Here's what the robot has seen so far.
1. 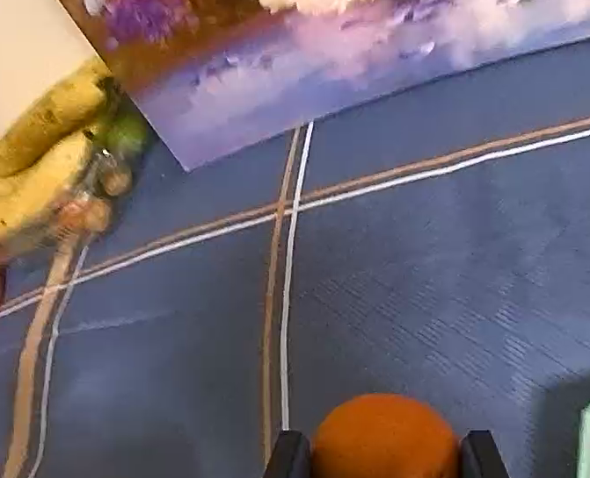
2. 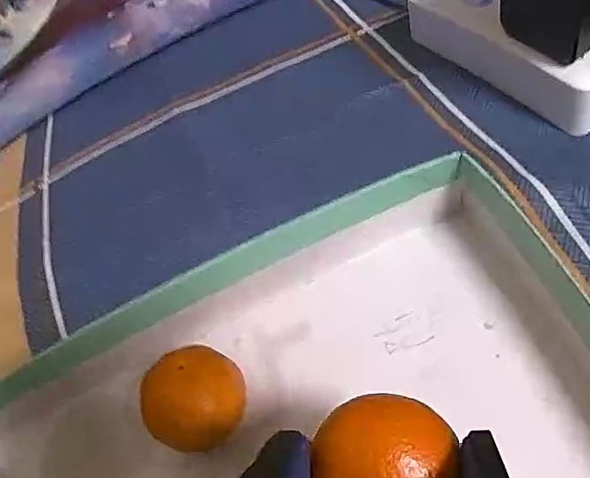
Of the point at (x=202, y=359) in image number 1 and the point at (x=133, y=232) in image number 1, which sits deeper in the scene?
It's the point at (x=133, y=232) in image number 1.
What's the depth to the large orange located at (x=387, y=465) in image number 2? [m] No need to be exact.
About 0.11 m from the camera.
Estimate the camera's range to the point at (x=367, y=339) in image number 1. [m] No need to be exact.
Roughly 0.23 m.
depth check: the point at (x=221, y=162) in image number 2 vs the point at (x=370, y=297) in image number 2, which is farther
It's the point at (x=221, y=162) in image number 2.
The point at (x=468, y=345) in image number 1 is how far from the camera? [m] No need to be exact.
Estimated at 0.20 m.
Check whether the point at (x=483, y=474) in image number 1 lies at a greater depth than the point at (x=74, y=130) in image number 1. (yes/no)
no
